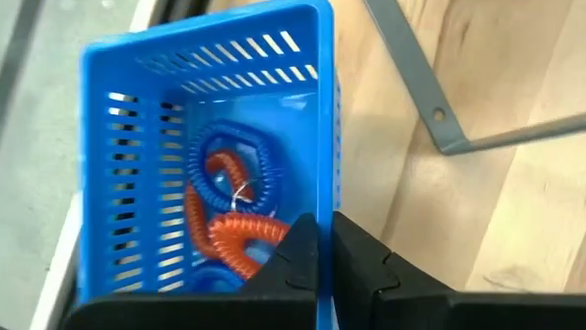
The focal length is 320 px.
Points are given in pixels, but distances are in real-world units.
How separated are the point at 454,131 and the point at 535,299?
0.144 meters

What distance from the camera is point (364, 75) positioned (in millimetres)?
171

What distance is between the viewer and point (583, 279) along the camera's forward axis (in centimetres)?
15.5

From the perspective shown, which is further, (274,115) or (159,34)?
(274,115)

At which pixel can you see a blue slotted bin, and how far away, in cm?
(214, 136), 16.4 cm

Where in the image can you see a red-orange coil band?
[234,235]

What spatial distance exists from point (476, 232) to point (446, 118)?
0.199ft

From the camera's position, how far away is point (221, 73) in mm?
145

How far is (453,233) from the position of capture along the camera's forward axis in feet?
0.537

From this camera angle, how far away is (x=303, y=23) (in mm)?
108

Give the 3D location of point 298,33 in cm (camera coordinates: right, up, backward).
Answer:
(0.2, 4.7, -11.3)

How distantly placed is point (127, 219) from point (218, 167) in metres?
0.049

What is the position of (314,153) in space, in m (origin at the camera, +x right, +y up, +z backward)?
(0.010, 0.006, -0.154)

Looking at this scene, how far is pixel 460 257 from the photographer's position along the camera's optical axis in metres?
0.163

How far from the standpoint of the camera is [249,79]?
15.0cm

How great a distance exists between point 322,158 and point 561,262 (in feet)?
0.488

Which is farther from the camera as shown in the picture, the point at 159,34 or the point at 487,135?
the point at 487,135

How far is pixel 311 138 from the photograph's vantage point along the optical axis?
0.155 meters
